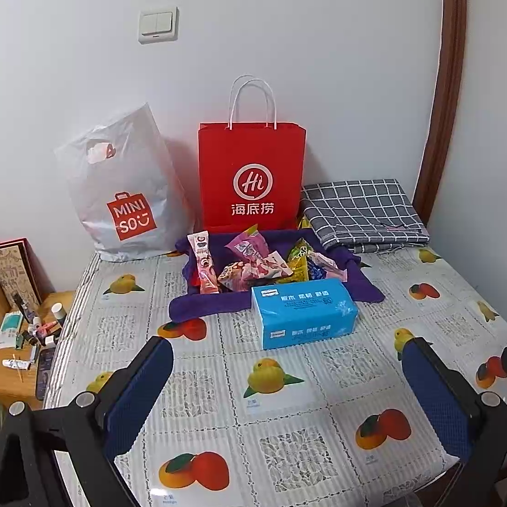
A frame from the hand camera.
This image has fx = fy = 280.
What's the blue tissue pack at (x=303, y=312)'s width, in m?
Approximately 0.100 m.
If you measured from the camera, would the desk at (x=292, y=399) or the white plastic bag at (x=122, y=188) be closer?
That would be the desk.
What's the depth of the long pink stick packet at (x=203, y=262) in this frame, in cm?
It's about 47.7 cm away.
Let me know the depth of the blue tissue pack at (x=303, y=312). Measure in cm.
About 41.4 cm from the camera.
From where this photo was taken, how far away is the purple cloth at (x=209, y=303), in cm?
The camera is 46.1 cm from the purple cloth at (x=209, y=303).
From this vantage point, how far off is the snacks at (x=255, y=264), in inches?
The camera is 19.8 in from the snacks at (x=255, y=264).
